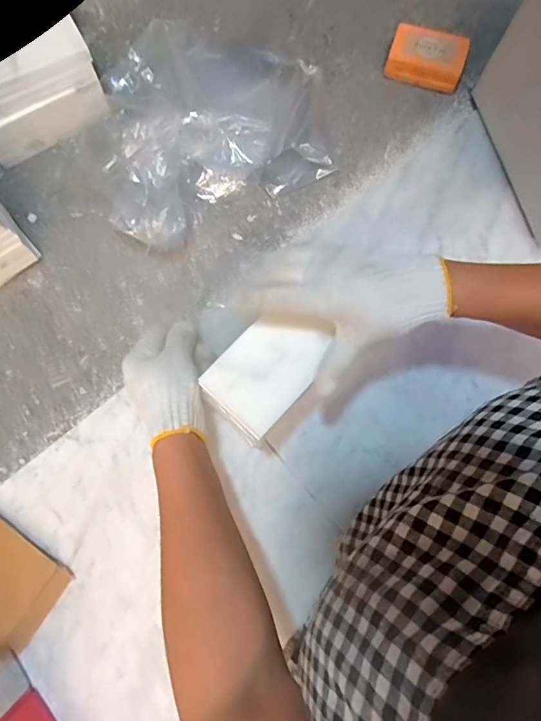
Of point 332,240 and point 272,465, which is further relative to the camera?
point 332,240

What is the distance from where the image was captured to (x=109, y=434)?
47.9 centimetres

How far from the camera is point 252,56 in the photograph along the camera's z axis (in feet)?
1.979

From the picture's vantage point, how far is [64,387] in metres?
0.502

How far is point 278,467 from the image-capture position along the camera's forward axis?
18.71 inches

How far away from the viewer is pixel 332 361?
14.43 inches

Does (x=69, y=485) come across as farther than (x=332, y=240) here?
No

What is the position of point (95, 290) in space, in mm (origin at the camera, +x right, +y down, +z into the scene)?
(-206, -82, 531)

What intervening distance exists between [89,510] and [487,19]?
2.650 feet

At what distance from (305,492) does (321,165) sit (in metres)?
0.388

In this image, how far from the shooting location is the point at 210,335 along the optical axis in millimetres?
511

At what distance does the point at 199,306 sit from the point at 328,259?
0.197m

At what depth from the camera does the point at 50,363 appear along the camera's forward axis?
20.07 inches

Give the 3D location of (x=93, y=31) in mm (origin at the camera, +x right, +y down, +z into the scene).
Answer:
(-243, -451, 616)

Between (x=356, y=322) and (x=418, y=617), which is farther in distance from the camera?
(x=356, y=322)

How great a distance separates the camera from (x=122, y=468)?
18.50 inches

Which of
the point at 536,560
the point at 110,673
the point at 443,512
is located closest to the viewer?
the point at 536,560

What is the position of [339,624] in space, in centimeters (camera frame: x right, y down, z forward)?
(3.3, 12.9, 21.9)

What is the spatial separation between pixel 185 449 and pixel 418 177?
1.426 feet

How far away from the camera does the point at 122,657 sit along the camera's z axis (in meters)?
0.438

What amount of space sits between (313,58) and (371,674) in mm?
680

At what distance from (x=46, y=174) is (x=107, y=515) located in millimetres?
430

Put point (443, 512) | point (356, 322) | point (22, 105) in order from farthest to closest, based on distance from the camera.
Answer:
point (22, 105) → point (356, 322) → point (443, 512)
